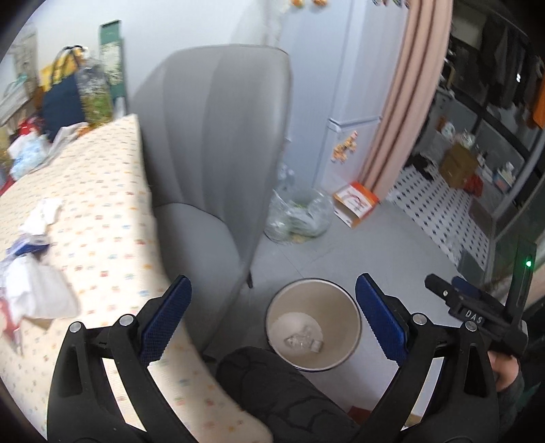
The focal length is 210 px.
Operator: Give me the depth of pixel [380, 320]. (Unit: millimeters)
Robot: 79 mm.
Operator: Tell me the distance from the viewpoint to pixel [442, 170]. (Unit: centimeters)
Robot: 178.1 cm.
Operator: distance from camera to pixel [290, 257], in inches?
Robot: 40.5 in.
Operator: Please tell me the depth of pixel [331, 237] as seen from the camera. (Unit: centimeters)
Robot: 112.7 cm.
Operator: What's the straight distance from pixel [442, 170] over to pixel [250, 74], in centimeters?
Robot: 248.3 cm.
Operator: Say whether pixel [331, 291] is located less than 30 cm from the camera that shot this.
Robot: Nope.
